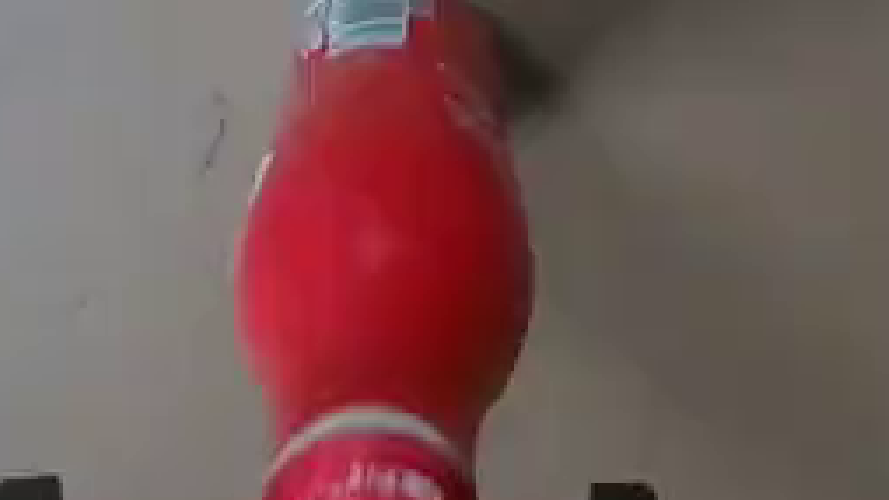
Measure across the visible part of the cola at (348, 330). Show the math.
Actual size ≈ 4.3 cm
Edges: (239, 330), (526, 330)
Size in the image = 526 - 239 = 287 px
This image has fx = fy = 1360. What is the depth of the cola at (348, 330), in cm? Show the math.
Distance from the camera = focal length · actual size / size in the image = 1360 · 4.3 / 287 = 20.4 cm
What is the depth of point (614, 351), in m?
0.36
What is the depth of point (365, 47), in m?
0.27
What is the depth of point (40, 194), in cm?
34.3
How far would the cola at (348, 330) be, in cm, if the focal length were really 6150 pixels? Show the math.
Distance from the camera = focal length · actual size / size in the image = 6150 · 4.3 / 287 = 92.1 cm
